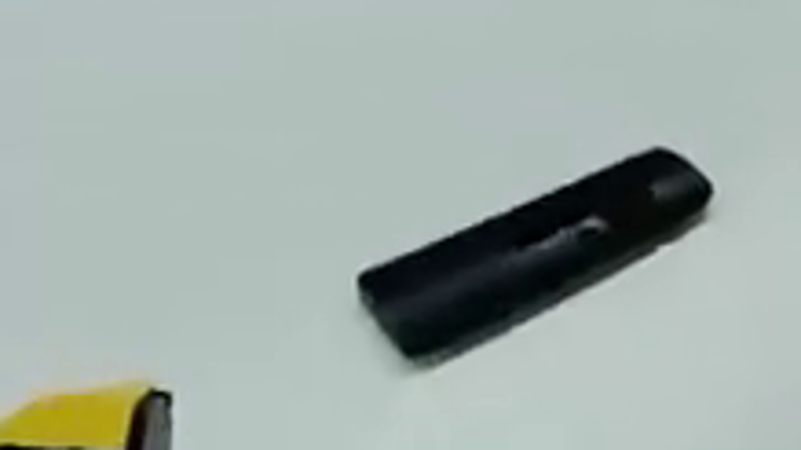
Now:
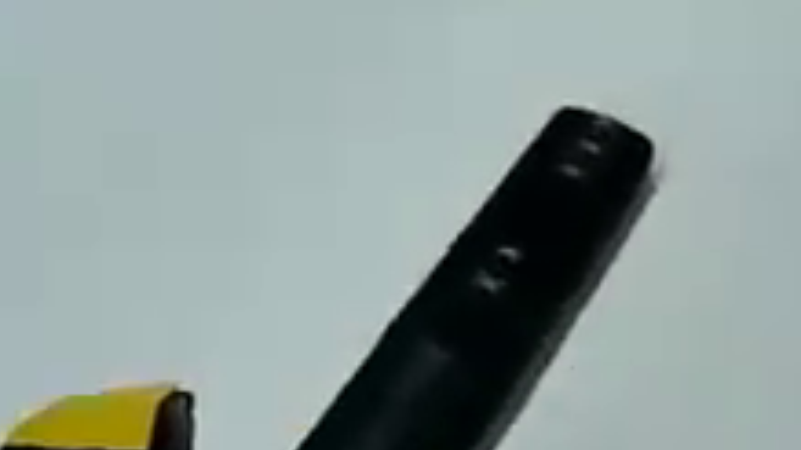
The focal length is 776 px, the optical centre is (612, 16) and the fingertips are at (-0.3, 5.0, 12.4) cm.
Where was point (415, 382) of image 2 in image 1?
[485, 262]
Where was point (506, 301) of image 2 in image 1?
[572, 241]
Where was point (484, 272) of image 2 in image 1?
[567, 230]
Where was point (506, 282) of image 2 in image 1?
[579, 239]
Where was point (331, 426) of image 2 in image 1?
[409, 264]
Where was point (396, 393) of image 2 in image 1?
[469, 264]
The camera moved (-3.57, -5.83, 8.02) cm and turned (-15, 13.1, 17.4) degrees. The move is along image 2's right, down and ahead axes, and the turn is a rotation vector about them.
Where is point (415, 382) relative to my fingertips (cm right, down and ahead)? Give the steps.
In image 1: (485, 262)
Lens distortion: too large to triangulate
Estimated depth ~ 18.4 cm
Right of the camera ~ -5.2 cm
Down from the camera ~ 9.7 cm
Offset = (right, down, depth) - fingertips = (-5.2, 9.7, 18.4) - (-0.3, 5.0, 12.4) = (-4.9, 4.7, 6.0) cm
Is that point where the fingertips would close? no
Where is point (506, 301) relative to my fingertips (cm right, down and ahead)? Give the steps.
In image 1: (572, 241)
Lens distortion: significant, but it mostly cancels in the depth
Without the rotation = (572, 241) rotated by (15, -13.1, -17.4) degrees = (435, 66)
Parallax in y = 66 - 301 = -235 px
Pixels from centre = 66 - 16 = 50 px
Depth = (focal length * move down - pixels from centre * move ahead) / parallax = (776 * (-5.83) - 50 * 8.02) / (-235) = (-4524.08 - 401) / (-235) = -4925.08 / (-235) = 21.0 cm
Right of the camera ~ -3.0 cm
Down from the camera ~ 8.1 cm
Offset = (right, down, depth) - fingertips = (-3.0, 8.1, 21.0) - (-0.3, 5.0, 12.4) = (-2.7, 3.1, 8.6) cm
Is that point where the fingertips would close? no
